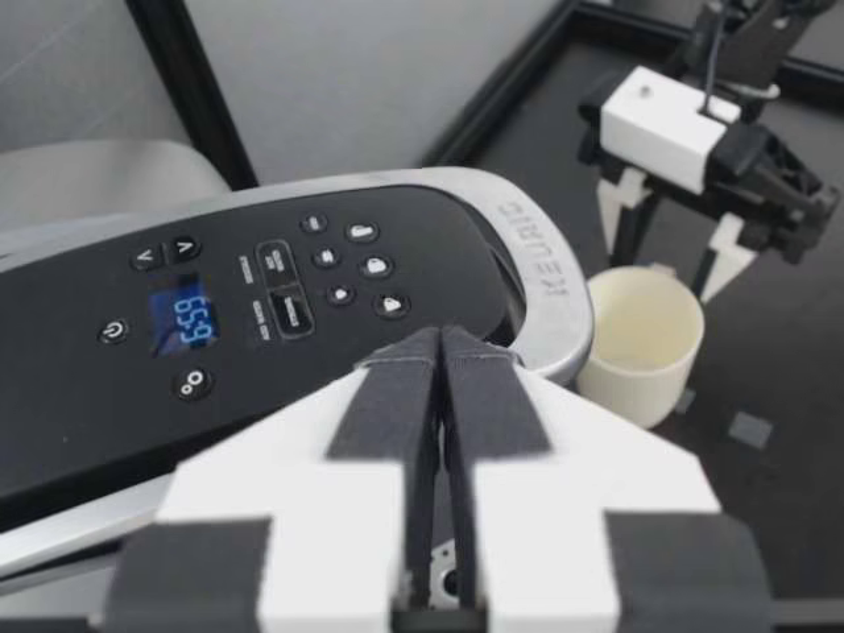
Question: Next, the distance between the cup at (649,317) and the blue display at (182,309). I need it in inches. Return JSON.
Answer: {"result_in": 12.7}

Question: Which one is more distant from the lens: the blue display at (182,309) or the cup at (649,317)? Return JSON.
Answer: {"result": "cup"}

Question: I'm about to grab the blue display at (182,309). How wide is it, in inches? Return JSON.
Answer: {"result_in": 0.7}

